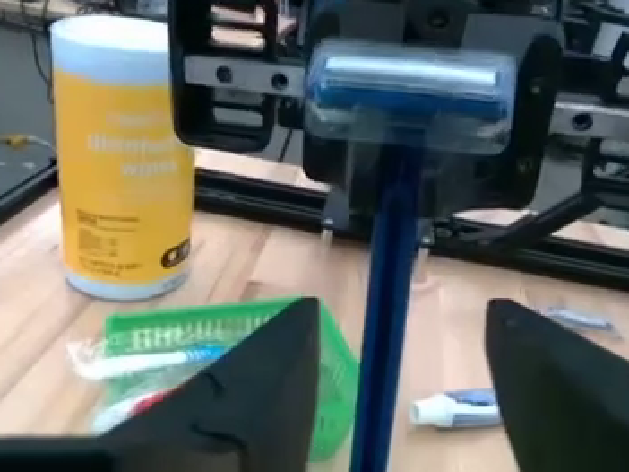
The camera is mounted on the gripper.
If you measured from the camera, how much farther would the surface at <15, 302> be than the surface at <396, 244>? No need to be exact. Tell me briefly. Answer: About 14 in.
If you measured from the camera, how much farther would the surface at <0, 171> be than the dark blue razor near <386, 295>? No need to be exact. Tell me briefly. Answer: About 95 in.
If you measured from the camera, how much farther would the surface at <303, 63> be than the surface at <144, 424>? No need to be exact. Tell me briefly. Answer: About 5 in.
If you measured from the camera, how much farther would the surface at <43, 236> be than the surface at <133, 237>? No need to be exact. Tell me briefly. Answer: About 4 in.
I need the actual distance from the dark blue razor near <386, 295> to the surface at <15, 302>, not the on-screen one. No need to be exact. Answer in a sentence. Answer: I get 17 in.
